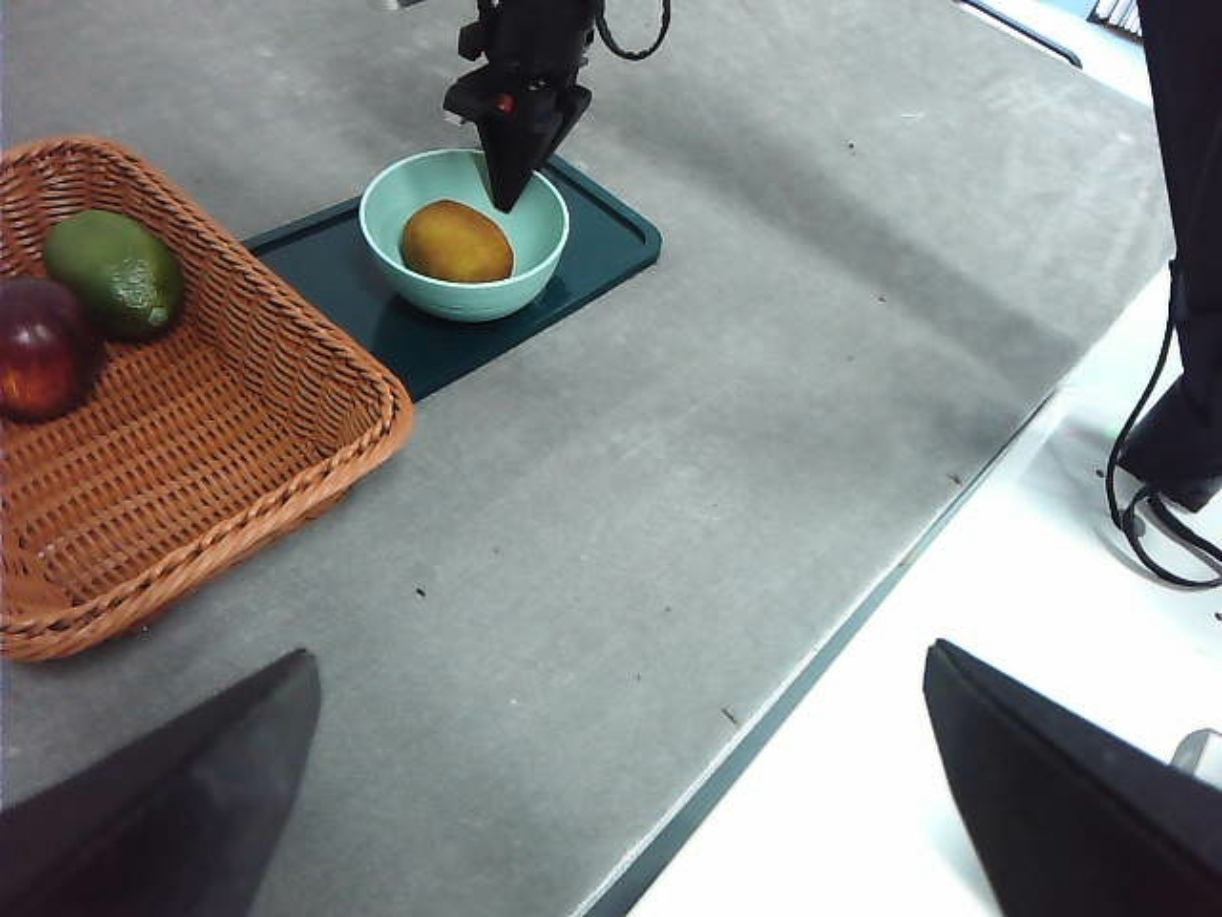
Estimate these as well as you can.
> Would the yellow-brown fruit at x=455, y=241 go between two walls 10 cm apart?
yes
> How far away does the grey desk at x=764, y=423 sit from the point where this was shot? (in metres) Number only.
0.525
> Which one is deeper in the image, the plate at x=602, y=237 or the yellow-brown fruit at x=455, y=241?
plate
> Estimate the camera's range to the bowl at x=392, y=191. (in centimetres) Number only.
52.6
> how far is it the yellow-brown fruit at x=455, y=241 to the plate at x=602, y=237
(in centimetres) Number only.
13.1
